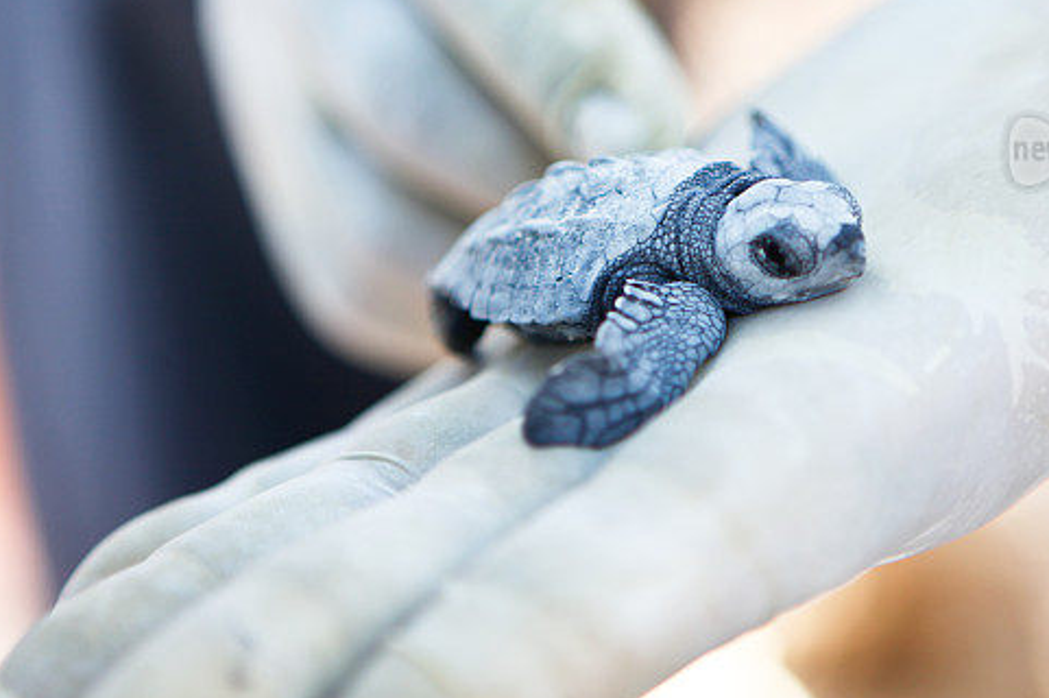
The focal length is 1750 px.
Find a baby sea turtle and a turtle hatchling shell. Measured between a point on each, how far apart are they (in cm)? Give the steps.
Baby sea turtle: at (644, 269), depth ≈ 22.2 cm
Turtle hatchling shell: at (559, 238), depth ≈ 22.8 cm
Difference in the image plane ≈ 1.2 cm
Depth difference = 22.8 - 22.2 = 0.6 cm
Total distance = √(difference in the image plane² + depth difference²) = √(1.2² + 0.6²) = 1.3 cm
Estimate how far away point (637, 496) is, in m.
0.17
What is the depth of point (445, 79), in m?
0.28
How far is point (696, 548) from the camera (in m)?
0.17
